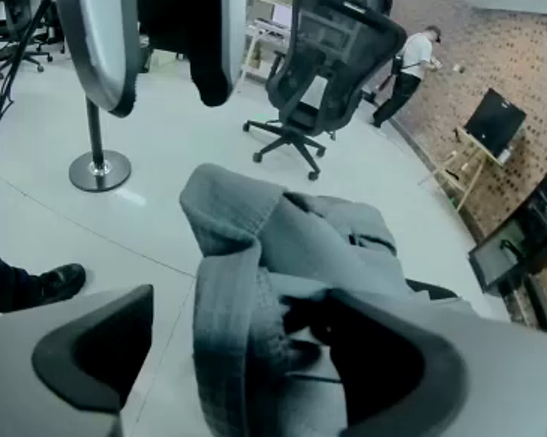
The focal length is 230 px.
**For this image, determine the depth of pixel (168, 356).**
22.5 inches

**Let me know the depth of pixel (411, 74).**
90.6 inches

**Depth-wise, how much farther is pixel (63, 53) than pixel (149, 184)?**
20.4 inches

